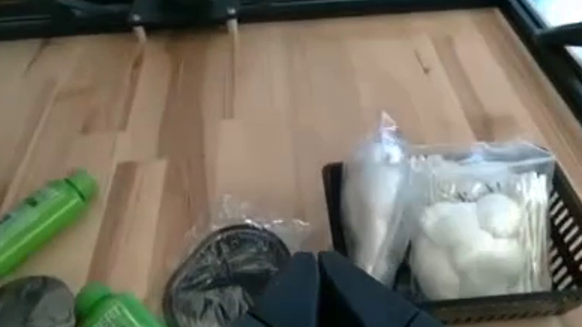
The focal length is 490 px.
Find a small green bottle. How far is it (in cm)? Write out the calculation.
Pixel: (45, 213)
Opposite edges: (21, 202), (49, 237)
Span in the image = √((49 - 21)² + (237 - 202)²) = 45 px
True span ≈ 3.4 cm
Depth = focal length × true span / span in the image = 490 × 3.4 / 45 = 37.0 cm
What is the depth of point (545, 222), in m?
0.29
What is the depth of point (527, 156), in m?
0.30
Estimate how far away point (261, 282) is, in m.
0.32
